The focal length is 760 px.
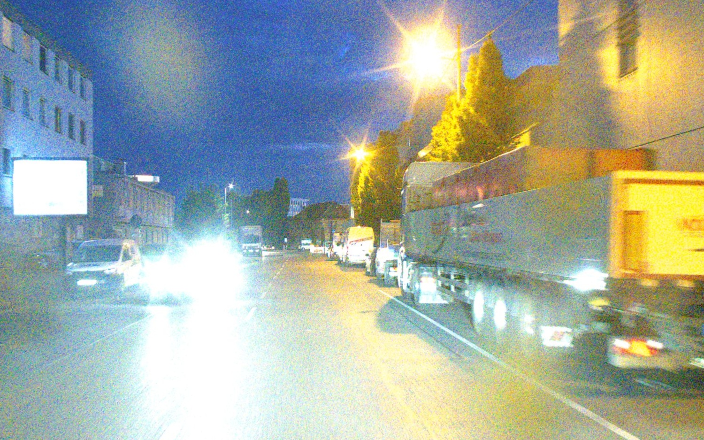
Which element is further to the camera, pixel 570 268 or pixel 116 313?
pixel 116 313

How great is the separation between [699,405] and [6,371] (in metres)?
7.88

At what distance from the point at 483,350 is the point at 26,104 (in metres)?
37.4

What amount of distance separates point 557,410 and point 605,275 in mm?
1357

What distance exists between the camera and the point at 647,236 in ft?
23.8

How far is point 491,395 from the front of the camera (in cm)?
785

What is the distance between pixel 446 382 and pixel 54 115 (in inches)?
1670

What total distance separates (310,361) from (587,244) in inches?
149

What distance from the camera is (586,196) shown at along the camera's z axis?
8106mm

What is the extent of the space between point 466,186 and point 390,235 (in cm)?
1661

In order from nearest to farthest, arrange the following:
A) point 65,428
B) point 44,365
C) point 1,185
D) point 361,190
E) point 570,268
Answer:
point 65,428 → point 570,268 → point 44,365 → point 1,185 → point 361,190

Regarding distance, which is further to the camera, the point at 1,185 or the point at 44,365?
the point at 1,185

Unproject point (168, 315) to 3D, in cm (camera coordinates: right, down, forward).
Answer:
(-391, 195, 1601)

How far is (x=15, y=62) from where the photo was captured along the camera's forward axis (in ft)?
129

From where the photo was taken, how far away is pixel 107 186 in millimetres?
61356

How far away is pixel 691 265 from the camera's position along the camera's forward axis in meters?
6.52

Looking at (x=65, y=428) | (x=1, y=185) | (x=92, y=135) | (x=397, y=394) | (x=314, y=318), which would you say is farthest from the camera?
(x=92, y=135)

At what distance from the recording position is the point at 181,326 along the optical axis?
45.5 feet

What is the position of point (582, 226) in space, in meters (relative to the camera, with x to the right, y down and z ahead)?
(2.40, 0.07, 8.00)

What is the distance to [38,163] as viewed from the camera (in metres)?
36.5

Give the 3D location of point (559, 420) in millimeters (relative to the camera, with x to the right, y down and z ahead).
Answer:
(1882, 1729, 6906)

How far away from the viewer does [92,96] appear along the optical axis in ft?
177
